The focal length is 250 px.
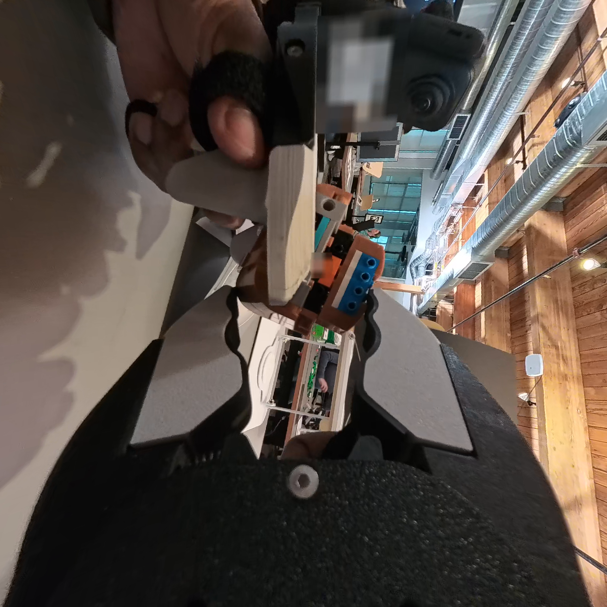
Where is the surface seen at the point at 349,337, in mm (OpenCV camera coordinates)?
(95, 70, 523)

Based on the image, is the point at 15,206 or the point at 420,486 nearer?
the point at 420,486

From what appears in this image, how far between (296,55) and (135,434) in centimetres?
13.0

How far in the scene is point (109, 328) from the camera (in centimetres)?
17.9

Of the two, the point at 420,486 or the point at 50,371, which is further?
the point at 50,371

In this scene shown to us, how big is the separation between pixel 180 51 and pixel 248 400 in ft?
0.530

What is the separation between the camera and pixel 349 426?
0.347ft

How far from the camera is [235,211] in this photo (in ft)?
0.318

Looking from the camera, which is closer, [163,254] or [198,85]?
[198,85]

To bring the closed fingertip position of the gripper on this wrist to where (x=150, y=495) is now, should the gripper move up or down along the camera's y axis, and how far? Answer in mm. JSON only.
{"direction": "down", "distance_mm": 44}

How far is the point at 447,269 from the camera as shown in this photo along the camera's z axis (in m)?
4.918

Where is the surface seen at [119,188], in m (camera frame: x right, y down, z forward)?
(-0.124, -0.077, 0.172)

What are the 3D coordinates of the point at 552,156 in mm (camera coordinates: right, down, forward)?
(2368, -1400, 2422)

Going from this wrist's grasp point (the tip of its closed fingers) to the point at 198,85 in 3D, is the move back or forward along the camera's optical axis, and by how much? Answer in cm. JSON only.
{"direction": "back", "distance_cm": 5.2}

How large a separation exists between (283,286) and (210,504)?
0.200 ft

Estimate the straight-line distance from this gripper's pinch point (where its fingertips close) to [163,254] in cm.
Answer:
14.3

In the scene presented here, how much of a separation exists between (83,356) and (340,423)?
16.53 inches

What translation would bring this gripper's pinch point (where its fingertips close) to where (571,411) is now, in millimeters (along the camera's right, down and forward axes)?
(2821, 1149, 2539)

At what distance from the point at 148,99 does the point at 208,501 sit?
0.184 m

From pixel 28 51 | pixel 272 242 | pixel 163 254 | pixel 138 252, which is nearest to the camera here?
pixel 272 242

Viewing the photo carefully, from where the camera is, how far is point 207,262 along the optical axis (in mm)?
276

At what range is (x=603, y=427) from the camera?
2.471 meters

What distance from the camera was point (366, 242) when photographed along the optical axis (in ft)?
0.424

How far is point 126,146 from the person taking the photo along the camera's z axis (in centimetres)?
17.2

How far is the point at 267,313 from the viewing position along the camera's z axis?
0.121 m

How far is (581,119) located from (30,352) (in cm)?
351.4

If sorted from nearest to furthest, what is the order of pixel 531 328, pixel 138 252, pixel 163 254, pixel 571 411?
pixel 138 252 < pixel 163 254 < pixel 571 411 < pixel 531 328
